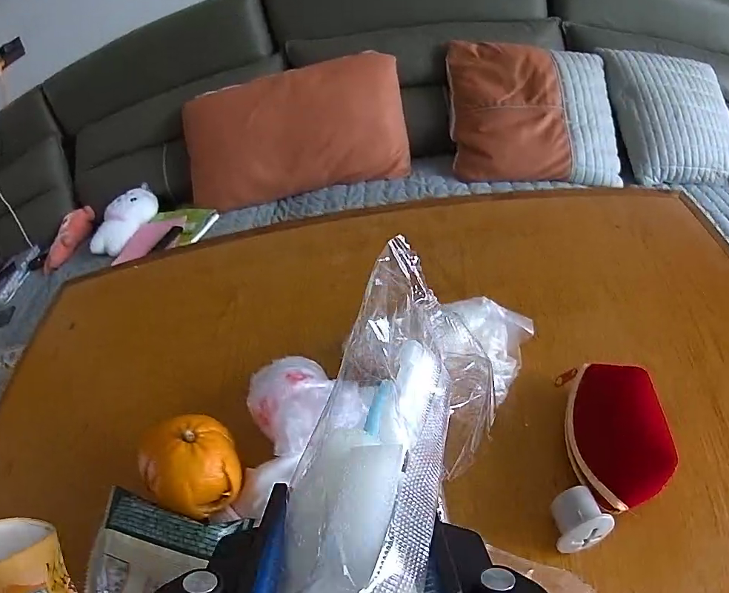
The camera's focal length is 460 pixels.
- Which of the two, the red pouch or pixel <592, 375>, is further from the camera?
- Pixel <592, 375> is the more distant one.
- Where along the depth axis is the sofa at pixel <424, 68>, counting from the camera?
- Close to 105.4 centimetres.
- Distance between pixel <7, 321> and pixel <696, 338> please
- My estimate is 144.2 centimetres.
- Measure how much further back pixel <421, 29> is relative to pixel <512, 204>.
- It's 62.7 centimetres farther away.
